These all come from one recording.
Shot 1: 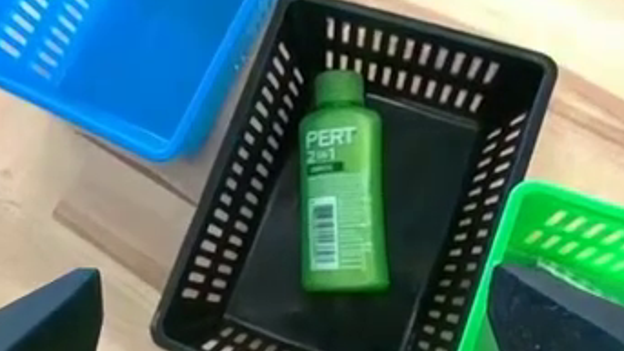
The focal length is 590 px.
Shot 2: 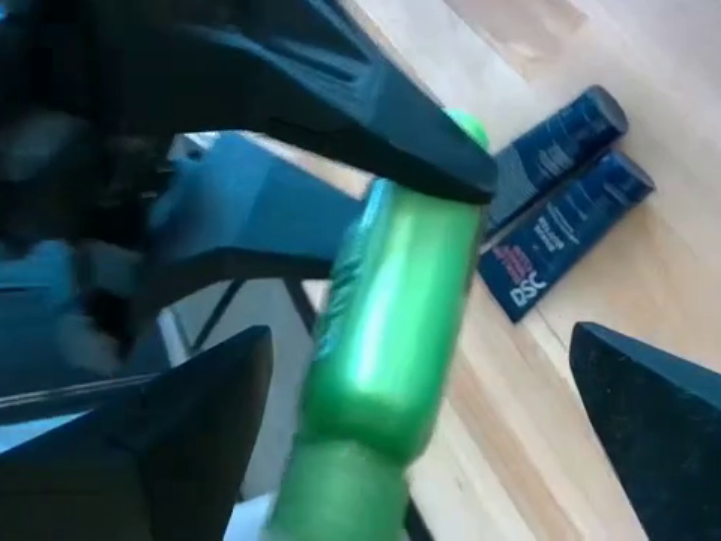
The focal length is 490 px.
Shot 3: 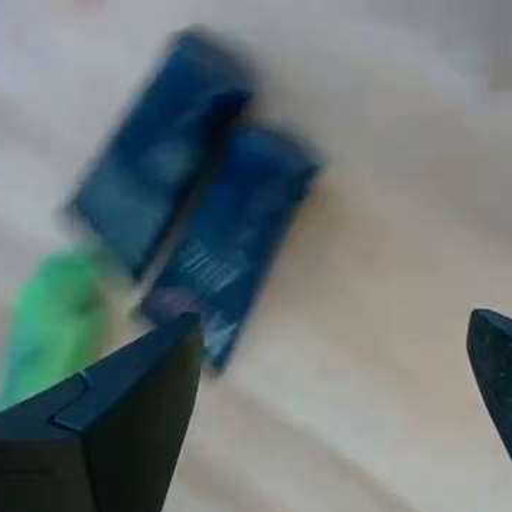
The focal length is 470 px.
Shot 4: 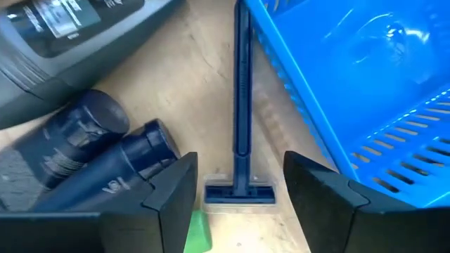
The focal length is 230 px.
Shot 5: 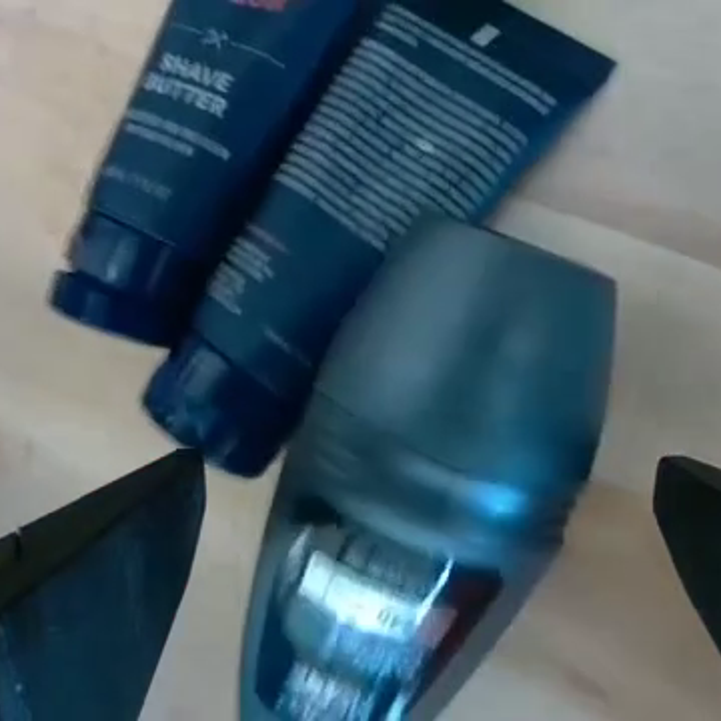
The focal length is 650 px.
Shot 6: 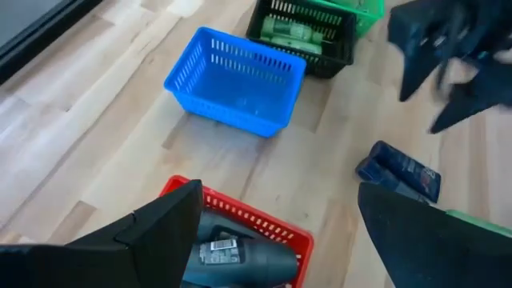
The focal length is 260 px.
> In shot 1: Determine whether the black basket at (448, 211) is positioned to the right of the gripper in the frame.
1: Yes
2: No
1
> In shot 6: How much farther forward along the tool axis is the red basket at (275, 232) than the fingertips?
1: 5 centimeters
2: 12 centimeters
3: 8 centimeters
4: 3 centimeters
2
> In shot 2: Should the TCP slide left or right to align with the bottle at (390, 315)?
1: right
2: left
2
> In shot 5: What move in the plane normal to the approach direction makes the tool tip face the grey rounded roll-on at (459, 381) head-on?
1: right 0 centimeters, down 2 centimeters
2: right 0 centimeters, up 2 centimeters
2
